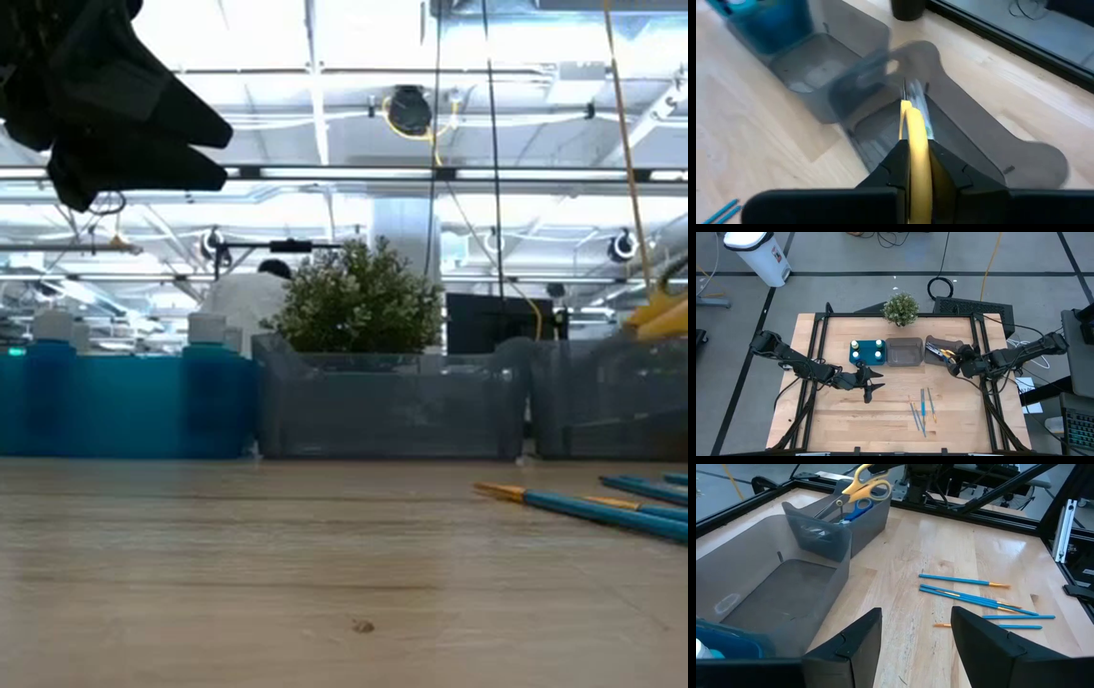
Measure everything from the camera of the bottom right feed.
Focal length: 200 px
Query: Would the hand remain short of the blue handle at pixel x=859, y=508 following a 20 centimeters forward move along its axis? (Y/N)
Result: Y
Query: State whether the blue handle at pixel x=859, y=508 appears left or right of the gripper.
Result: Relative to the gripper, the blue handle at pixel x=859, y=508 is on the left.
